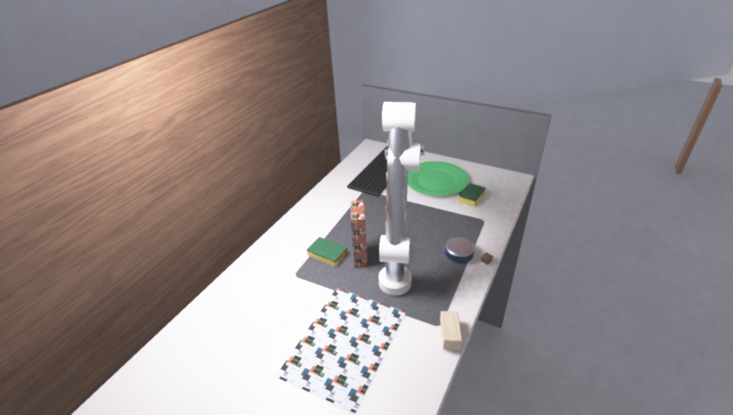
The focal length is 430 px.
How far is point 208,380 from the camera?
100.4cm

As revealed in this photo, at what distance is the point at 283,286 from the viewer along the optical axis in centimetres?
122.8

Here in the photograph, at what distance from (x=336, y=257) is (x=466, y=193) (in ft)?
1.722

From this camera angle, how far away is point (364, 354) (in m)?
1.040

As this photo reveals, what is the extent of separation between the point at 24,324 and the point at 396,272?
34.11 inches

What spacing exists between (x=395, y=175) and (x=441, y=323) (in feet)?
1.278

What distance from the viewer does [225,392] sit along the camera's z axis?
0.980 m

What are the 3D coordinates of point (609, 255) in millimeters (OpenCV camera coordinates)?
(1426, 281, 2540)

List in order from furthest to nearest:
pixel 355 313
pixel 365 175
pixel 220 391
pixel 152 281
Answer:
pixel 365 175 > pixel 152 281 > pixel 355 313 > pixel 220 391

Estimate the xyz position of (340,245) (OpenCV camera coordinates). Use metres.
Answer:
(-0.080, 0.114, 1.317)

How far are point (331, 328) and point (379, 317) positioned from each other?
0.411 feet

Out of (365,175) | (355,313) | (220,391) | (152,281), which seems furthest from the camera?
(365,175)

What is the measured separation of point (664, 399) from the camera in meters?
1.844

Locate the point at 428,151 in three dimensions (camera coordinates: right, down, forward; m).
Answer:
(0.255, -0.230, 1.786)

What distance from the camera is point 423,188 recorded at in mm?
1574

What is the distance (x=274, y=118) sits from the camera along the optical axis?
1554 millimetres

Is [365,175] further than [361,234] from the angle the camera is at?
Yes

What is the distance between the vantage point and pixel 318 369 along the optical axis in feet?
3.326

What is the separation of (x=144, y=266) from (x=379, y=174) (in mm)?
844

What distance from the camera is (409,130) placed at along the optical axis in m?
1.024

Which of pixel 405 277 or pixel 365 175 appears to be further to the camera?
pixel 365 175

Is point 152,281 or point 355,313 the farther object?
point 152,281

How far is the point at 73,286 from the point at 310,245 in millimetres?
609
